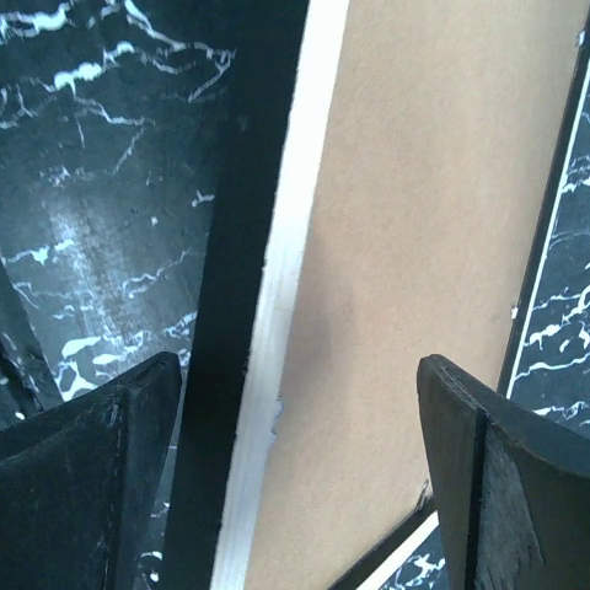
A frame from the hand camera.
Input: Does the extended centerline of the gripper come within 0.73 in of the white strip near 289,245? Return a boolean.
Output: False
